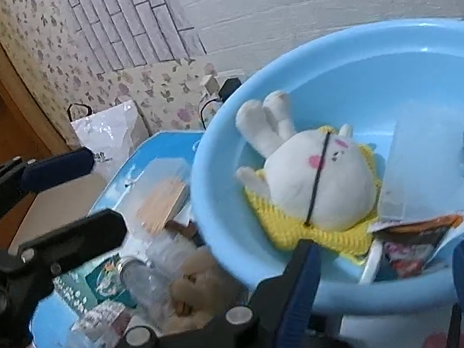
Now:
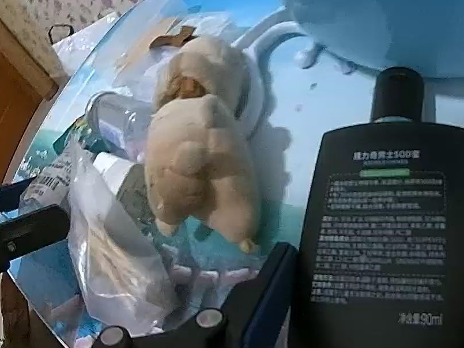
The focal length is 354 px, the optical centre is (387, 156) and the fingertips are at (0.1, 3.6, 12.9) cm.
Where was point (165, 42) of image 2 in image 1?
[177, 229]
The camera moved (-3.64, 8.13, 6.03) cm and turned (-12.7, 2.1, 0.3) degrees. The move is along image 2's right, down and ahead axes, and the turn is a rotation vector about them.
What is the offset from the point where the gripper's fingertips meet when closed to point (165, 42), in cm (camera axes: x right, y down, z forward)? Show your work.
In image 1: (177, 229)
Lens distortion: too large to triangulate
Depth by eye ~ 19.2 cm
Right of the camera ~ -14.7 cm
Down from the camera ~ -7.5 cm
From the fingertips = (right, down, depth) - fingertips = (-14.7, -7.5, 19.2) - (0.1, 3.6, 12.9) = (-14.8, -11.1, 6.3) cm
Would closing now pinch that exact spot? no
